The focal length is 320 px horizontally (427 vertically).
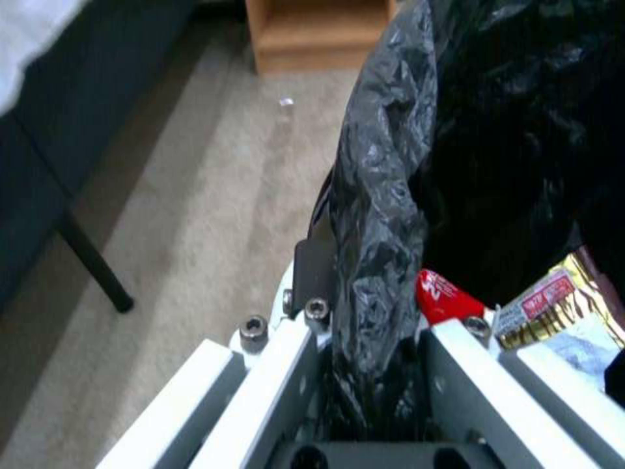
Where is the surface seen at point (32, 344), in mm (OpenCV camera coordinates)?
(-483, 143, 547)

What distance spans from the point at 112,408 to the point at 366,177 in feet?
1.77

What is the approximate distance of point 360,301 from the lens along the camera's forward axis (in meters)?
0.08

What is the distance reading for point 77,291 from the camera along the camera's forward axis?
599mm

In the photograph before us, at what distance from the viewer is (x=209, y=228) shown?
0.66 meters

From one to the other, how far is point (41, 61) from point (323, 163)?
50.5 cm

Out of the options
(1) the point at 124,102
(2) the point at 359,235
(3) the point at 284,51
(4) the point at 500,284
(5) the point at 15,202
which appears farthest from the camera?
(3) the point at 284,51

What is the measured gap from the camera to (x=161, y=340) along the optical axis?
1.750ft

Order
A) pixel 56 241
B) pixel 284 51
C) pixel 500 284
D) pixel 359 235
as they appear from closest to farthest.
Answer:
1. pixel 359 235
2. pixel 500 284
3. pixel 56 241
4. pixel 284 51

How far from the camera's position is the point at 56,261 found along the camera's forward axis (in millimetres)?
644

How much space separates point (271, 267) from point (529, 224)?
1.453ft

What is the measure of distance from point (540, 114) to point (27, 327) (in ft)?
2.51

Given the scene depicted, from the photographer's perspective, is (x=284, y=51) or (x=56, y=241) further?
(x=284, y=51)

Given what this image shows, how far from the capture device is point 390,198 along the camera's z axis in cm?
9.0

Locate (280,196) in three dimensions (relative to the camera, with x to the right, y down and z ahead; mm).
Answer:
(-67, -61, 694)

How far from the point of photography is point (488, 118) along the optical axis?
17.6 cm

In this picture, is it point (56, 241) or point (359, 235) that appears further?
point (56, 241)

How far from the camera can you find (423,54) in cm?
11.2

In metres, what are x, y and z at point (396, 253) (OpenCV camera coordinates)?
(0.023, 0.004, 0.085)

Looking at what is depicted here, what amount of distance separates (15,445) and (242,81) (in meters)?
0.81

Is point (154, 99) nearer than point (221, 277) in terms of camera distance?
No

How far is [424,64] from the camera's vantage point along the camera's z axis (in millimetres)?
111

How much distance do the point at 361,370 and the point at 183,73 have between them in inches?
44.55
